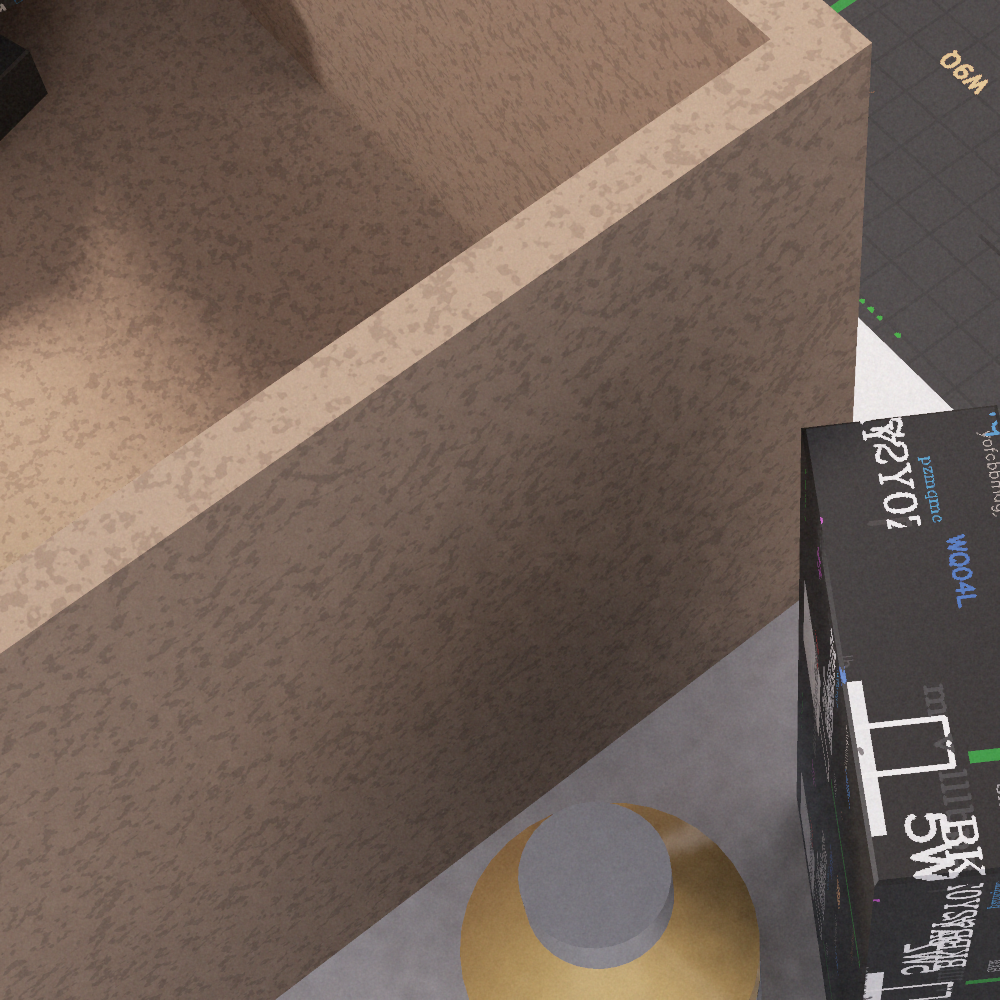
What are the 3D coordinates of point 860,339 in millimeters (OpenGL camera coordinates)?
(104, 46, -675)

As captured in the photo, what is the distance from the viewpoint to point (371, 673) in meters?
0.503

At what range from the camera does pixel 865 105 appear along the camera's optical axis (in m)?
0.466

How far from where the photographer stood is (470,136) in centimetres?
64.3

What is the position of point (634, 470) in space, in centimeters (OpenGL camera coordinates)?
(3.0, 0.6, -51.6)

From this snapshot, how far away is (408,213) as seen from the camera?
710 mm

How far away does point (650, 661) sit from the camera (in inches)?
23.64

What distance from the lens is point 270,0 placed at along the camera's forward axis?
0.727 m

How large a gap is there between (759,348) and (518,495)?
66 mm

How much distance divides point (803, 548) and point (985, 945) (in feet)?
0.292

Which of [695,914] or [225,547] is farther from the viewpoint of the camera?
[695,914]

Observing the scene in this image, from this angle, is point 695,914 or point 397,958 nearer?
point 695,914

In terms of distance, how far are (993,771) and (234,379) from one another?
0.335 m

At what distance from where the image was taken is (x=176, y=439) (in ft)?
2.232

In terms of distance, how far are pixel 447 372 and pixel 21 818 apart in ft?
0.391

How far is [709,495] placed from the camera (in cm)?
55.1

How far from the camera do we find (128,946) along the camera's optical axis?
1.712ft

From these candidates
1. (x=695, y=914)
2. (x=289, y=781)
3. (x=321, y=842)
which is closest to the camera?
(x=695, y=914)

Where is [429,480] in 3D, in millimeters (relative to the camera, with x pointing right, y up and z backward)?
(-14, 4, -460)

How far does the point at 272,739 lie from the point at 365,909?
0.114 metres

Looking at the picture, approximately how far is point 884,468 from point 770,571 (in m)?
0.173

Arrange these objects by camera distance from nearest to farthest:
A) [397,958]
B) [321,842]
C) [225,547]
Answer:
1. [225,547]
2. [321,842]
3. [397,958]
